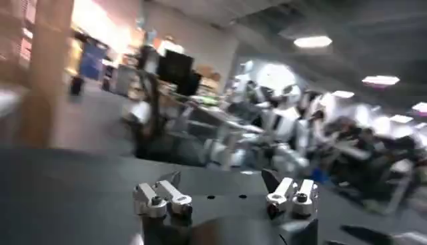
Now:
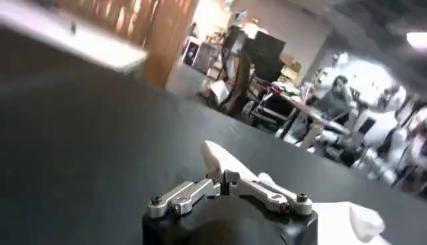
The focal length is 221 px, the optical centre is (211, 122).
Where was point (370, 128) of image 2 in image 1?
[279, 124]
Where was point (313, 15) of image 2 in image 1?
[221, 29]
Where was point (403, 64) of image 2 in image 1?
[299, 62]
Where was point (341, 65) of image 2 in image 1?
[249, 71]
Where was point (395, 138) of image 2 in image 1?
[298, 128]
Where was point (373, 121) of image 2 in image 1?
[280, 117]
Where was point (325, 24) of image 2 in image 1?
[232, 35]
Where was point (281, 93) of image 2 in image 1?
[200, 106]
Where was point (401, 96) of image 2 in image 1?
[296, 93]
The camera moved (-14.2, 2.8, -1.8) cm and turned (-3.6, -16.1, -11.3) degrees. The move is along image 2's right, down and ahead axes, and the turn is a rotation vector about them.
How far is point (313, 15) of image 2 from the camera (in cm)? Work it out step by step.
In image 1: (221, 29)
Lens distortion: small
Without the rotation = (221, 29) rotated by (3.6, 16.1, 11.3) degrees = (309, 16)
Parallax in x = 309 − 313 = -4 px, too small to triangulate
Depth ≈ 537.0 cm
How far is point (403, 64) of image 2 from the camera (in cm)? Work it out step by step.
In image 1: (299, 62)
Lens distortion: small
Without the rotation = (299, 62) rotated by (3.6, 16.1, 11.3) degrees = (400, 63)
Parallax in x = 400 − 403 = -3 px, too small to triangulate
Depth ≈ 515.1 cm
